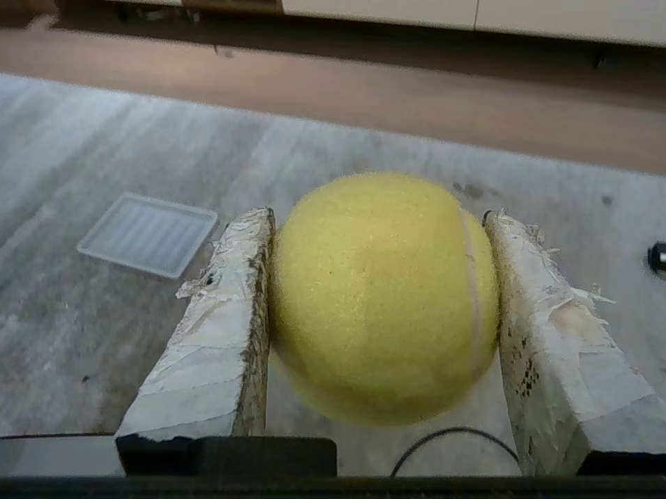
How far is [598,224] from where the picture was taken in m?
0.915

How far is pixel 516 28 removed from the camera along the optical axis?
1.193 m

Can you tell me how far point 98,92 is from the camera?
4.638 feet

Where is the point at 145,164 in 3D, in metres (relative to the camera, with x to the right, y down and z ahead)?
(-0.491, -0.221, 1.174)

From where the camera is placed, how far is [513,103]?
119.4 centimetres

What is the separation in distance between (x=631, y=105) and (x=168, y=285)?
1229mm

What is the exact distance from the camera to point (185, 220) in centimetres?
103.4

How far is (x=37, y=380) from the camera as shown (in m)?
0.827

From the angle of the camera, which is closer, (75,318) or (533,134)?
(75,318)

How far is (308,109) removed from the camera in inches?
49.68

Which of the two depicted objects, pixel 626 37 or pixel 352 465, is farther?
pixel 626 37

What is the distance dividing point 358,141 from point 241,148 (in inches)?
12.09

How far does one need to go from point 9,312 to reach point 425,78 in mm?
1195

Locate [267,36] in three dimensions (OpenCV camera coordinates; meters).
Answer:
(-0.226, -0.733, 1.540)

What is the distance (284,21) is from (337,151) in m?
0.740

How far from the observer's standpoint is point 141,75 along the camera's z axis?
1462 millimetres

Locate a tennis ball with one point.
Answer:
[381,297]
